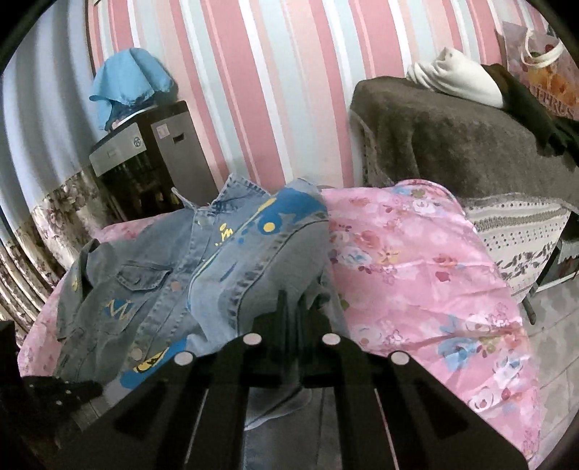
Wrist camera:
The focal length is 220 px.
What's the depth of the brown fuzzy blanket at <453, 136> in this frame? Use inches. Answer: 10.9
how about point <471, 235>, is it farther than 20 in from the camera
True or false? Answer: False
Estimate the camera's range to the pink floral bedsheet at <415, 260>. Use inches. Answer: 9.1
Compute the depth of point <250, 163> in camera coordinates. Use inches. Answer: 35.4
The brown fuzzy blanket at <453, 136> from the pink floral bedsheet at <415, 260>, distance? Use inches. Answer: 9.6
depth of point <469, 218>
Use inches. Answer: 14.3
